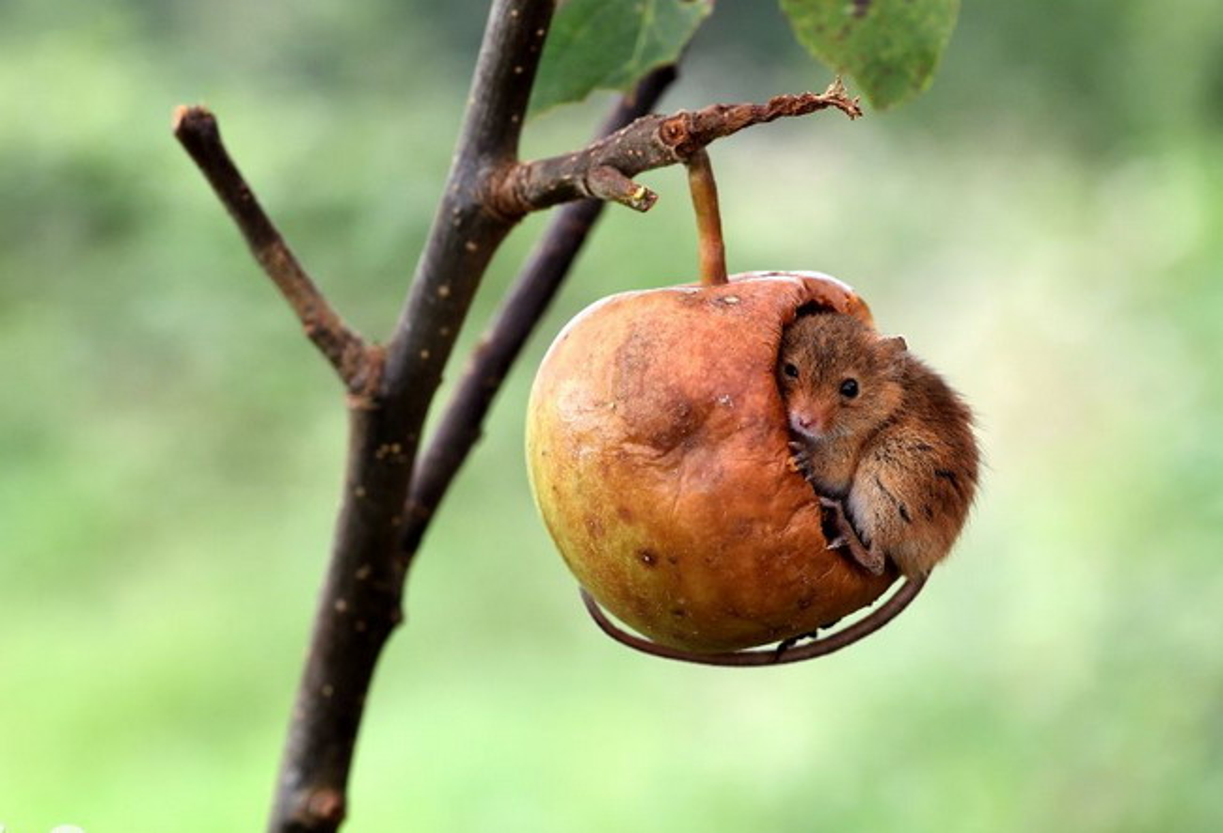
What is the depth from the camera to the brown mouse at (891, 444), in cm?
146.2
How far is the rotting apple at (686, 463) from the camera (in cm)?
144.1
